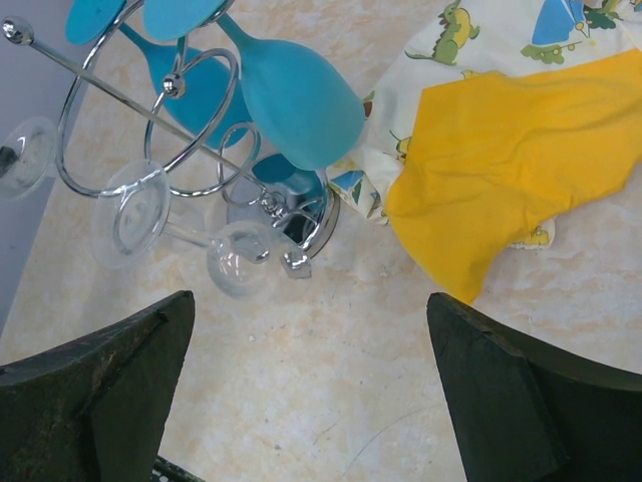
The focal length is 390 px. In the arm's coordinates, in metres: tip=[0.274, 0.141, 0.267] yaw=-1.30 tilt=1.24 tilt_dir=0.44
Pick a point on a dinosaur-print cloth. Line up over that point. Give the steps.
Dinosaur-print cloth: at (516, 37)
Going straight down, the gripper lands at: (431, 344)
Gap right in the image ≈ 0.110 m
Gap up in the image ≈ 0.264 m
Image right, in the arm's axes = (cos(yaw), sin(yaw)) = (cos(-1.30), sin(-1.30)) = (0.267, -0.964)
Image up, in the arm's axes = (-sin(yaw), cos(yaw)) = (0.964, 0.267)
Move = gap right × image right + gap up × image up = 0.110 × (0.267, -0.964) + 0.264 × (0.964, 0.267) = (0.284, -0.036) m
New position = tip + move = (0.274, 0.141) + (0.284, -0.036) = (0.558, 0.105) m
Length of the move = √(0.284² + (-0.036)²) = 0.286 m
Lined up before the move (within 0.02 m)? 0.286 ≥ 0.02, so no
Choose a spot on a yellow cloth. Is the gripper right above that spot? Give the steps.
Yellow cloth: at (509, 153)
Going straight down, the gripper lands at: (431, 344)
Gap right in the image ≈ 0.089 m
Gap up in the image ≈ 0.159 m
Image right, in the arm's axes = (cos(yaw), sin(yaw)) = (cos(-1.30), sin(-1.30)) = (0.267, -0.964)
Image up, in the arm's axes = (-sin(yaw), cos(yaw)) = (0.964, 0.267)
Move = gap right × image right + gap up × image up = 0.089 × (0.267, -0.964) + 0.159 × (0.964, 0.267) = (0.177, -0.043) m
New position = tip + move = (0.274, 0.141) + (0.177, -0.043) = (0.451, 0.098) m
Length of the move = √(0.177² + (-0.043)²) = 0.182 m
Lined up (within 0.02 m)? 0.182 ≥ 0.02, so no
